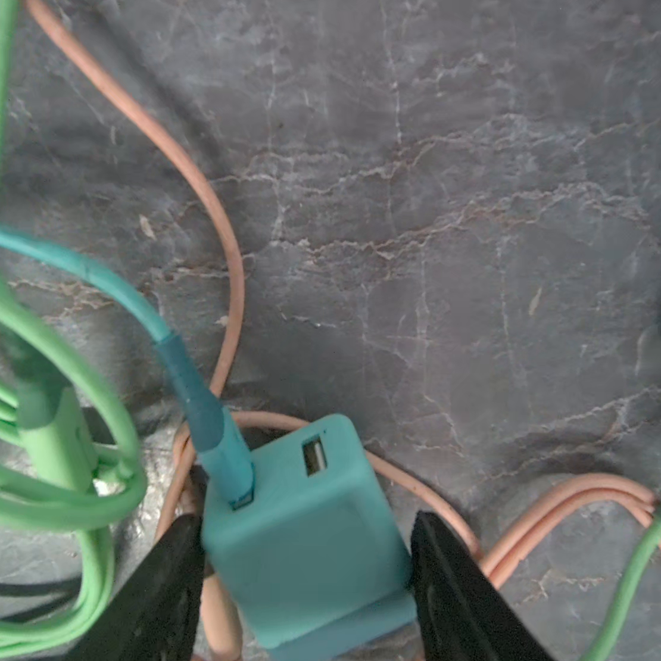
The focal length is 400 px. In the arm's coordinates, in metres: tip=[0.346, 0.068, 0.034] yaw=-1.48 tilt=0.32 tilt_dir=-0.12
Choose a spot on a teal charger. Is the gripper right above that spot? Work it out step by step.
Teal charger: pixel (308, 555)
Where the gripper would land: (303, 543)
Offset right in the image ≈ 0.001 m
Offset up in the image ≈ 0.003 m
Image right, in the arm's axes = (cos(yaw), sin(yaw)) = (cos(-1.48), sin(-1.48)) = (0.091, -0.996)
Image up, in the arm's axes = (-sin(yaw), cos(yaw)) = (0.996, 0.091)
Move = offset right · image right + offset up · image up = 0.001 · (0.091, -0.996) + 0.003 · (0.996, 0.091) = (0.003, -0.001) m
New position = tip + move = (0.346, 0.068) + (0.003, -0.001) = (0.349, 0.067) m
Length of the move = √(0.003² + (-0.001)²) = 0.003 m
Lined up (within 0.02 m)? 0.003 < 0.02, so yes
